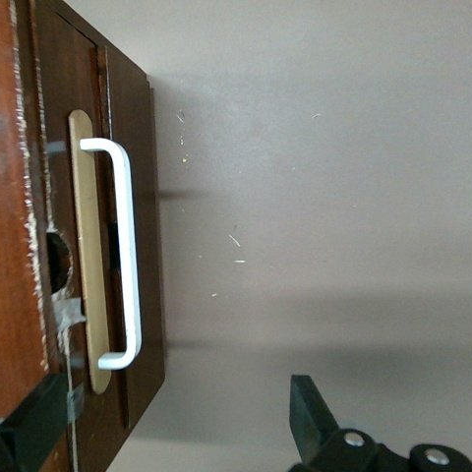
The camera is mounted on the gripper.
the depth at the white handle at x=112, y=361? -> ~0.267 m
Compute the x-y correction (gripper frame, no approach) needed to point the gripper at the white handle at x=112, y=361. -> left 0.054 m, then down 0.032 m
